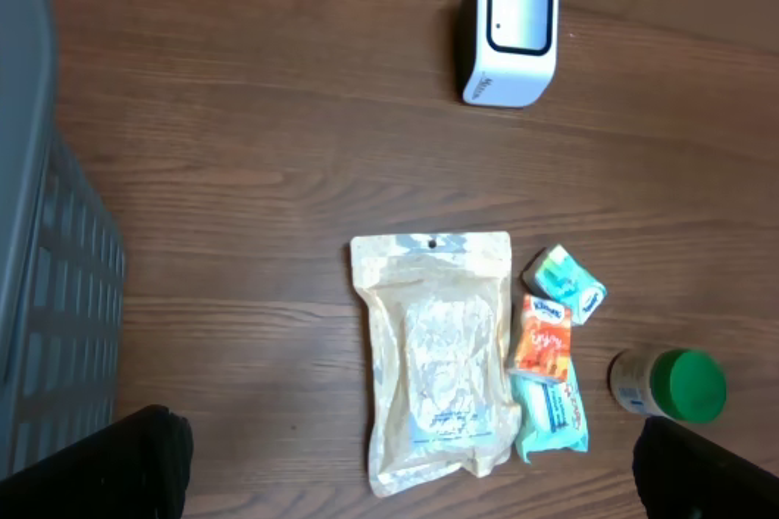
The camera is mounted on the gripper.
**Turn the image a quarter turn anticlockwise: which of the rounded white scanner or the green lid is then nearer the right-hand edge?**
the green lid

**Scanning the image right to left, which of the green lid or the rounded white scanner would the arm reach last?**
the rounded white scanner

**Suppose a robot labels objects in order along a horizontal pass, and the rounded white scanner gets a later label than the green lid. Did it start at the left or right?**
right

